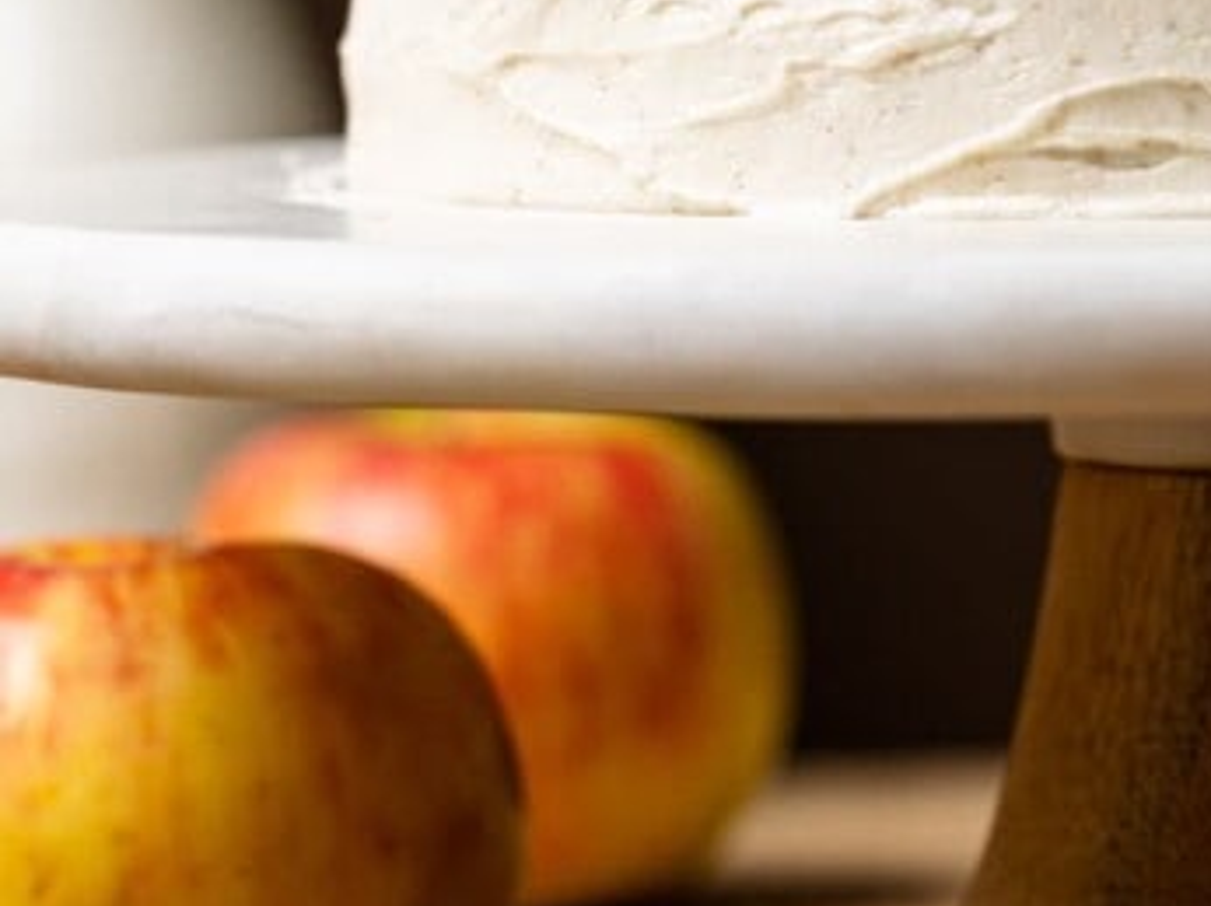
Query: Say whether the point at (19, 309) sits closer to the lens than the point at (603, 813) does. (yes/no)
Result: yes
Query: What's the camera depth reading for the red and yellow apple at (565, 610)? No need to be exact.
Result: Maybe 1.04 m.
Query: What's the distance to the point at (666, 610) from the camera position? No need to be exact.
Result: Close to 1.05 m.
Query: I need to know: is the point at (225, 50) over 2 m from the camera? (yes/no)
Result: no
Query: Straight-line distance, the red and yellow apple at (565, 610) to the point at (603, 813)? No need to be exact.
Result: I get 0.03 m.
